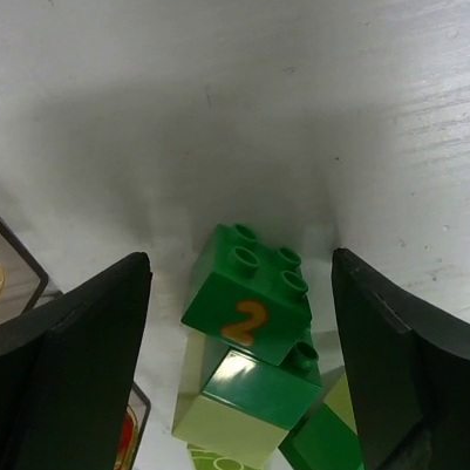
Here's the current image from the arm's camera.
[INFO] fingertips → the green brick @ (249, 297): 2.5 cm
